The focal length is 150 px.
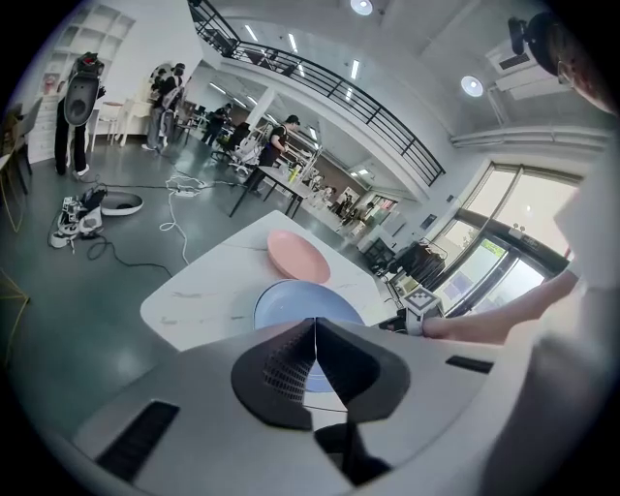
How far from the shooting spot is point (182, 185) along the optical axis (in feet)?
4.860

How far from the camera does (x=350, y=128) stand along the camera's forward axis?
310.0 cm

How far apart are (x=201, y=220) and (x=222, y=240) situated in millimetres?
360

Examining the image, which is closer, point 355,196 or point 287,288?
point 287,288

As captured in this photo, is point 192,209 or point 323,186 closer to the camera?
point 192,209

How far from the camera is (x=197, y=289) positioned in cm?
22.5

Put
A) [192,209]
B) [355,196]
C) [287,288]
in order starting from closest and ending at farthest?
[287,288] < [192,209] < [355,196]

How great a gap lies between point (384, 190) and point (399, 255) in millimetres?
3011

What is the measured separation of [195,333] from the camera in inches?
6.72

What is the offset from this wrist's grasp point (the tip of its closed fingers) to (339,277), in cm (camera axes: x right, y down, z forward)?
(11.1, 7.6, 50.2)

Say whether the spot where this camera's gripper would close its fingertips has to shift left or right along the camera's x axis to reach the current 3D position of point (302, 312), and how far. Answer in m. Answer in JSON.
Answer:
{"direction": "left", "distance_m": 0.030}

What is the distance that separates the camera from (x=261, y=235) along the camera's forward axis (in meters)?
0.489

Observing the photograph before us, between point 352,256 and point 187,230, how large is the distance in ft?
11.388

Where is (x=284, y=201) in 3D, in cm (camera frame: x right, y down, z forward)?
(-71.1, -117.6, 368.0)

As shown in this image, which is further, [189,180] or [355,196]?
[355,196]

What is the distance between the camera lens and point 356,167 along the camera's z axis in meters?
5.047

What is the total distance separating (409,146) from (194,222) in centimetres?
512.6

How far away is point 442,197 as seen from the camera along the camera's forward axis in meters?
3.064

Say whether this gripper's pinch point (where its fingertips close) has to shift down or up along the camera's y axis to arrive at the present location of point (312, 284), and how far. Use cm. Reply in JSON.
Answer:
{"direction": "down", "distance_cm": 4.7}

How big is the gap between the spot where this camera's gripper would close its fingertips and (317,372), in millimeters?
207

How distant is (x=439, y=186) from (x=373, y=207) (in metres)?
2.287

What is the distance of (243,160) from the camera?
3.149 m

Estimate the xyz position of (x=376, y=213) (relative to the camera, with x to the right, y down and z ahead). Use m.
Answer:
(2.329, -1.214, 4.974)

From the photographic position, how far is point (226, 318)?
0.737 ft

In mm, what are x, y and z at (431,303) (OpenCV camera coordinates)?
(240, 114, 235)

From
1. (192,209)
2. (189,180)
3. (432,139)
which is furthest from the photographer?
(432,139)

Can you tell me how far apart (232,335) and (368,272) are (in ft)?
12.186
